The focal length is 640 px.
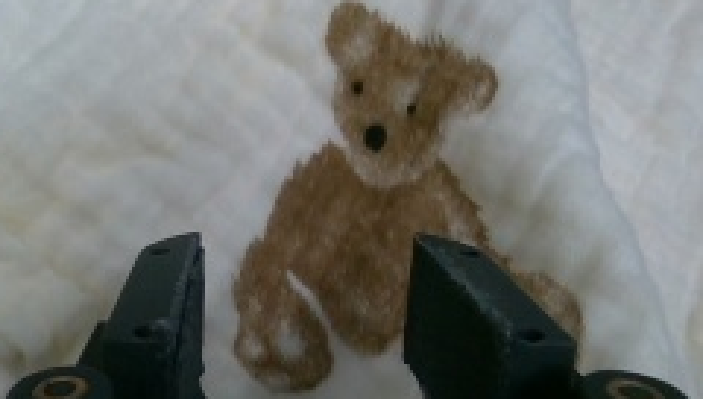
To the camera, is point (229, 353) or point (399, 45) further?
point (399, 45)

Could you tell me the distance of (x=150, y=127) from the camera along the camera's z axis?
129 mm

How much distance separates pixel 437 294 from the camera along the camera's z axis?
0.298ft

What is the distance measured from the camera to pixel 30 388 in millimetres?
64

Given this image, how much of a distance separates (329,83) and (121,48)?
0.151 feet

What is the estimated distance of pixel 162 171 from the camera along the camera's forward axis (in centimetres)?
12.6

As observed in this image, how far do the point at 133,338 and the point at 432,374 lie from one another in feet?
0.143

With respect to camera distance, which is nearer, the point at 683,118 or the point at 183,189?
the point at 183,189

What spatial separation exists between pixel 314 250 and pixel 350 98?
0.034 m

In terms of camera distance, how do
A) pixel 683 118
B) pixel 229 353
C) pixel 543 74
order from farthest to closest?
pixel 683 118 > pixel 543 74 > pixel 229 353

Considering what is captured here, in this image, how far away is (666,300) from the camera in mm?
136

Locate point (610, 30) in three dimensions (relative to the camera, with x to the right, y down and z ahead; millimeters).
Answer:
(60, -39, 164)

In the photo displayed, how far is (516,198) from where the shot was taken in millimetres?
128

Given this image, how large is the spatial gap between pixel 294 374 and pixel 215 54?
71 millimetres

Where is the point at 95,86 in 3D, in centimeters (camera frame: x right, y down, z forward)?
(-5.4, -2.4, 13.0)

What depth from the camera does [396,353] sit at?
0.395ft

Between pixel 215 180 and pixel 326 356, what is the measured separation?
41 mm

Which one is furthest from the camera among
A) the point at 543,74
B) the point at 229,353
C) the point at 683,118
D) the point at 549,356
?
the point at 683,118

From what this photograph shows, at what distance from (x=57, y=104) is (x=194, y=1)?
4.0 centimetres

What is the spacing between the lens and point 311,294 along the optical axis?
121 millimetres

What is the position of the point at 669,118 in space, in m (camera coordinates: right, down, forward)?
(0.070, -0.018, 0.156)

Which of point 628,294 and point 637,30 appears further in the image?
point 637,30

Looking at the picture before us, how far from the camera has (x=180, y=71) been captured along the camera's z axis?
0.136 metres
